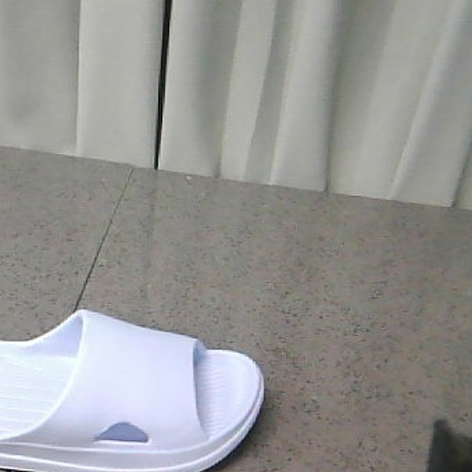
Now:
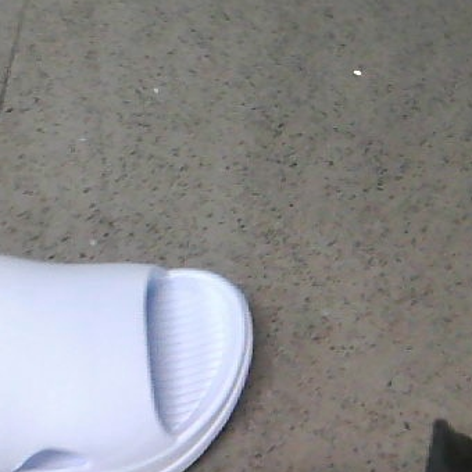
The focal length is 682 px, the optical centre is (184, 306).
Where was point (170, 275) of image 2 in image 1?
[208, 352]
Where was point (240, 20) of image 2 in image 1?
[260, 236]
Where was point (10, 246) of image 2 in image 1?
hidden
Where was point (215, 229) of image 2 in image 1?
[239, 343]
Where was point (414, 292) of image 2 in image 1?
[378, 394]
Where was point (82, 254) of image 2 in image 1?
hidden
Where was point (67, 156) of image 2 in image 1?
[138, 293]
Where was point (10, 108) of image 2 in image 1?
[101, 265]
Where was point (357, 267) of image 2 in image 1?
[338, 375]
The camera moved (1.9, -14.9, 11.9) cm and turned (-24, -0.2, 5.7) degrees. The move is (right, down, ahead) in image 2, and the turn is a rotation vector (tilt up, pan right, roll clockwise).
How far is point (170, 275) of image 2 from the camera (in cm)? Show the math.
Same point in image 1: (208, 352)
Lens distortion: small
Corrected for the turn = (208, 352) rotated by (24, 0.2, -5.7) degrees = (202, 53)
Shift in y = 53 - 275 = -222 px
Pixels from centre = 53 - 306 = -253 px
Depth = (focal length * move down - pixels from centre * move ahead) / shift = (682 * (-14.9) - (-253) * 11.9) / (-222) = (-10161.8 - (-3010.7)) / (-222) = -7151.1 / (-222) = 32.2 cm
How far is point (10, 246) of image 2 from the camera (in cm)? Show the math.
Same point in image 1: hidden, so can't triangulate
Depth: about 35.9 cm
